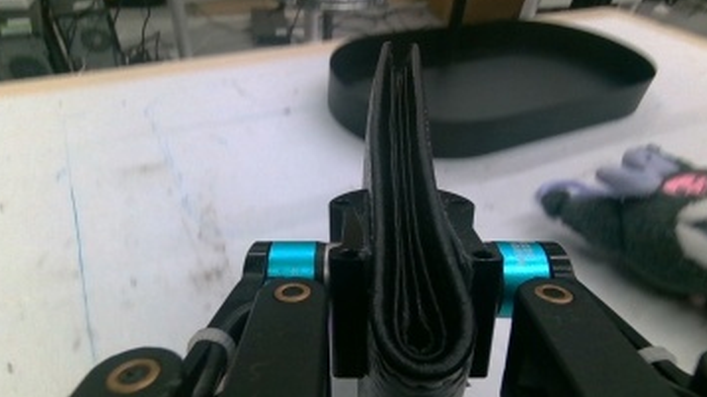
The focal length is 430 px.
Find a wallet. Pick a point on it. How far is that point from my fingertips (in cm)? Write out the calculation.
Where the fingertips would meet: at (396, 251), depth ~ 11.4 cm
Wallet: at (413, 243), depth ~ 8.7 cm
Ahead = object depth - fingertip depth = 8.7 - 11.4 = -2.7 cm
Right of the fingertips ~ 0.1 cm
Down from the fingertips ~ -0.3 cm
Distance = sqrt(ahead**2 + right**2 + down**2) = sqrt((-2.7)**2 + 0.1**2 + (-0.3)**2) = 2.7 cm
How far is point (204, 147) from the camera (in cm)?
27.9
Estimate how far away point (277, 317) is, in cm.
7.0
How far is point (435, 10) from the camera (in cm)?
254.7
